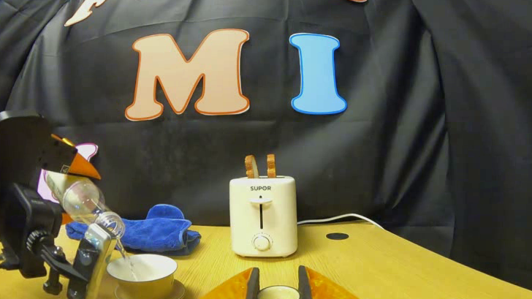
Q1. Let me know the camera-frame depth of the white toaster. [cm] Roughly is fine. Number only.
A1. 41

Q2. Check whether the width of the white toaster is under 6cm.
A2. No.

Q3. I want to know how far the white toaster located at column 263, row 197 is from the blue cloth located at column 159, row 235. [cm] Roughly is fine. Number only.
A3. 24

